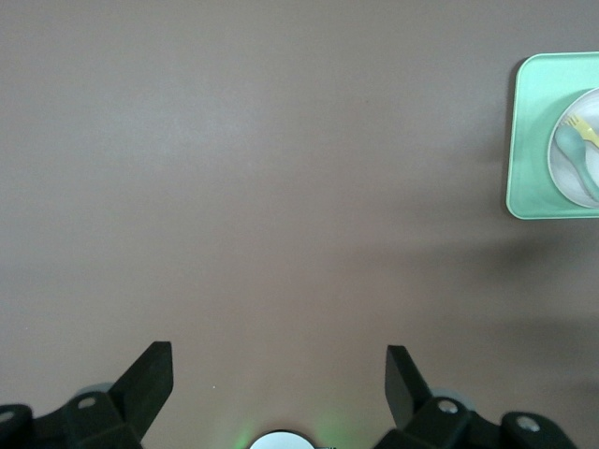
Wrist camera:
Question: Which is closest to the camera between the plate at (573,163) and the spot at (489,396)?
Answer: the plate at (573,163)

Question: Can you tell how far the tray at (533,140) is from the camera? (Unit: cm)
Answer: 59.9 cm

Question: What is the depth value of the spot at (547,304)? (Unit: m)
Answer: 0.658 m

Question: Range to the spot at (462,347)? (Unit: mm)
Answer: 678 mm

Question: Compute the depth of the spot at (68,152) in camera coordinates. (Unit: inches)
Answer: 24.6 in

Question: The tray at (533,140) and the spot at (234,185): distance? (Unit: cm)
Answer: 51.0 cm

